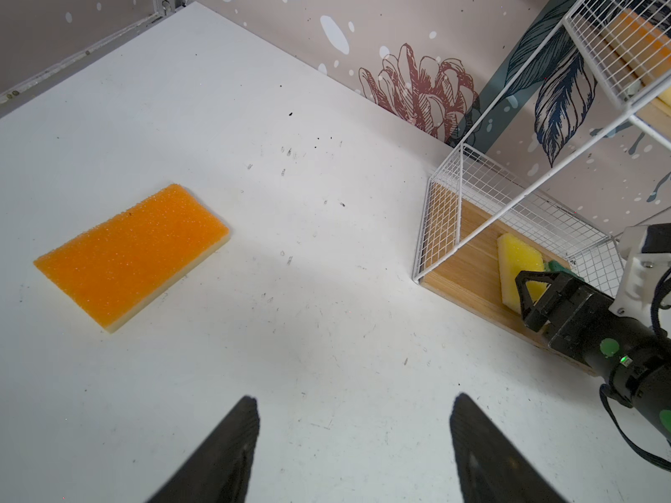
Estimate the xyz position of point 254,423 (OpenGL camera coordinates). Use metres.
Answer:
(-0.026, -0.052, -0.095)

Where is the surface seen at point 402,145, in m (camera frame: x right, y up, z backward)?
(0.120, 0.175, -0.488)

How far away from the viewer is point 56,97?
30.3 cm

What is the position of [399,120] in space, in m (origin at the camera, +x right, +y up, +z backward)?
(0.122, 0.233, -0.525)

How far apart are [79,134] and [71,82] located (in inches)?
2.88

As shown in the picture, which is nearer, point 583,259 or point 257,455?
point 257,455

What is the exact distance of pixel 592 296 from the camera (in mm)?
248

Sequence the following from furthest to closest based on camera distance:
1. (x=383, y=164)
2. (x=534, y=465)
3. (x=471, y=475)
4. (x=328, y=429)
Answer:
(x=383, y=164) → (x=534, y=465) → (x=328, y=429) → (x=471, y=475)

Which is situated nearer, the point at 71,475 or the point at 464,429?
the point at 464,429

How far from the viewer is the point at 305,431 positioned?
0.24 metres

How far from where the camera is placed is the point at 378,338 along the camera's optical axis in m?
0.30

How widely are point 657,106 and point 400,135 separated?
0.37 meters

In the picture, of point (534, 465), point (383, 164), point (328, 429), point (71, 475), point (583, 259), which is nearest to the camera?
point (71, 475)

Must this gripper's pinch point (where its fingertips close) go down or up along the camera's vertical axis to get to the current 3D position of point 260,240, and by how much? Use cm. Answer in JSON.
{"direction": "up", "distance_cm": 6.0}

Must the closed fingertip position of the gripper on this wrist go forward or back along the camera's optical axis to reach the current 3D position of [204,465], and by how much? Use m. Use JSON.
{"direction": "back", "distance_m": 0.026}

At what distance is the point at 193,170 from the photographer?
0.32 metres

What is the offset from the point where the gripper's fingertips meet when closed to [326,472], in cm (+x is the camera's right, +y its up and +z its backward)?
(-1.2, -11.6, -13.5)

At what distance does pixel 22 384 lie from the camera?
0.653ft

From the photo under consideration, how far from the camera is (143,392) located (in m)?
0.22

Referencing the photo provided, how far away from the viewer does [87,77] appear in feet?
1.07

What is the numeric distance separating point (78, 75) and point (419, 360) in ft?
1.55

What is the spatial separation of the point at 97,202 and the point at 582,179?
0.82 metres

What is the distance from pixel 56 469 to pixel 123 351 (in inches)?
2.63

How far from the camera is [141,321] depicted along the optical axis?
0.24 meters

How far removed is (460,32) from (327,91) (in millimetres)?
238

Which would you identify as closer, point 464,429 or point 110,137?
point 464,429

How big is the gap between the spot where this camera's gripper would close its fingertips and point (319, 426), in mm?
174
